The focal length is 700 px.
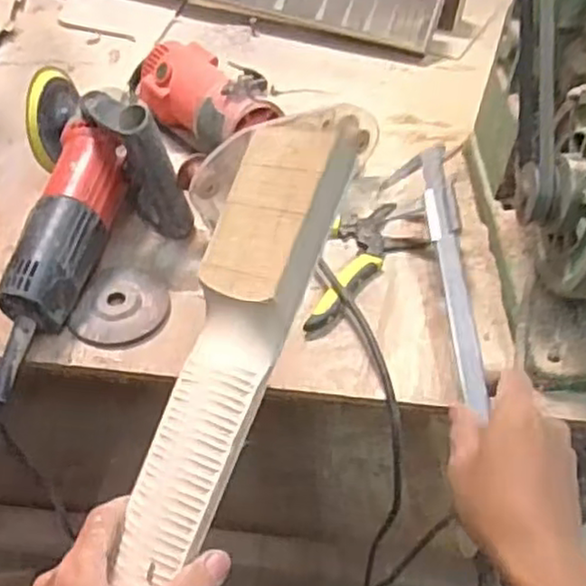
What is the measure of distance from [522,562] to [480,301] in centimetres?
26.8

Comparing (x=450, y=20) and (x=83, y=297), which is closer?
(x=83, y=297)

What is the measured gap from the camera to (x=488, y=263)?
0.633 meters

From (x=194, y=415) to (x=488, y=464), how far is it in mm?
177

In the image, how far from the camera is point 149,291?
590 mm

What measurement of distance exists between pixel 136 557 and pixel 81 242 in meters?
0.277

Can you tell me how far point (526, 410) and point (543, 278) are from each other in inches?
6.26

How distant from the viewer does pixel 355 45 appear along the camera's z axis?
87.0 cm

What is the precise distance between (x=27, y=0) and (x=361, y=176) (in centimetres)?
53.5

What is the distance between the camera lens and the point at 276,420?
4.055 ft

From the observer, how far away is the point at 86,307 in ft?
1.885

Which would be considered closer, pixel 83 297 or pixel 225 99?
pixel 83 297

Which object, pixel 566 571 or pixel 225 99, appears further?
pixel 225 99

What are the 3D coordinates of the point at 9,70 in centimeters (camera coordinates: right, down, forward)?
(-33.5, -25.6, 82.6)

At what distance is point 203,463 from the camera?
1.253 ft

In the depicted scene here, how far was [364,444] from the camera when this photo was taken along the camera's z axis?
1.267 m

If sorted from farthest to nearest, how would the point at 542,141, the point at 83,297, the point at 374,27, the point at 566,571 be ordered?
the point at 374,27 → the point at 83,297 → the point at 542,141 → the point at 566,571

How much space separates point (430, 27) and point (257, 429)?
700mm

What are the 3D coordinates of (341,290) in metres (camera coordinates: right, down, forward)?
(0.038, 0.001, 0.591)

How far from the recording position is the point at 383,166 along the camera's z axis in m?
0.730

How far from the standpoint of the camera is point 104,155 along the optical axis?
603 mm

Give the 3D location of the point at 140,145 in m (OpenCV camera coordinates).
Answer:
(-0.123, -0.114, 0.560)

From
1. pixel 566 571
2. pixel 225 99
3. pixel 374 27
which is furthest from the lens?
pixel 374 27
